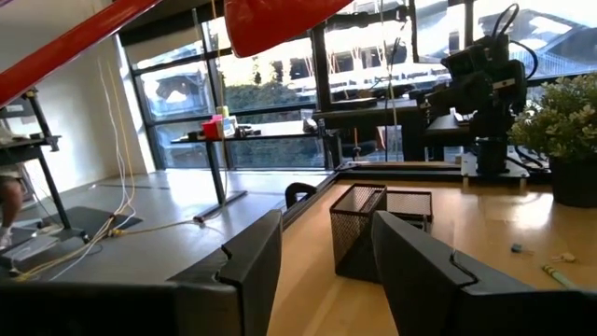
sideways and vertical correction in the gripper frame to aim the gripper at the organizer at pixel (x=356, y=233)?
Right by 6.2 centimetres, then down by 15.9 centimetres
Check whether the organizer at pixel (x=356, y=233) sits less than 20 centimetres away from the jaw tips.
No
